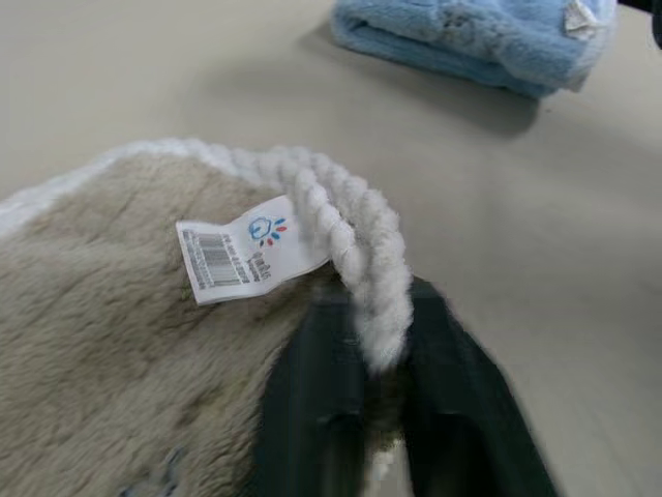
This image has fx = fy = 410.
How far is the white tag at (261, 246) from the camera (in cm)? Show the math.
Actual span ≈ 2.9 cm
Opposite edges: (186, 266), (305, 236)
Apparent span = √((305 - 186)² + (266 - 236)²) = 123 px
Depth = focal length × actual span / apparent span = 410 × 2.9 / 123 = 9.7 cm
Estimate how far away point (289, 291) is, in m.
0.098
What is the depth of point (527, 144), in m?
0.234
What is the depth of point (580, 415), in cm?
13.6
